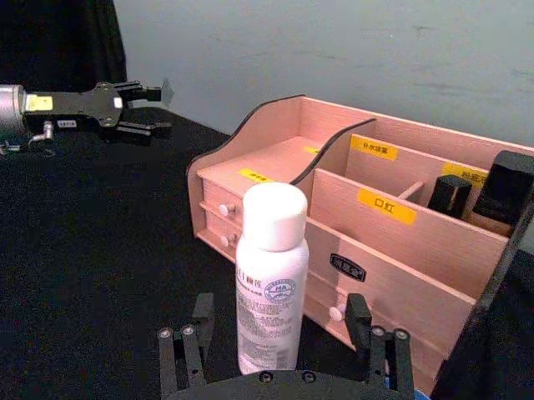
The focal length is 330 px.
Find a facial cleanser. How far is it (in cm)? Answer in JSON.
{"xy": [271, 279], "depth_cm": 18.2}
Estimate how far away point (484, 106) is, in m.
0.362
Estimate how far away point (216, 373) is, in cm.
24.1
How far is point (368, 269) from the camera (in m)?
0.232
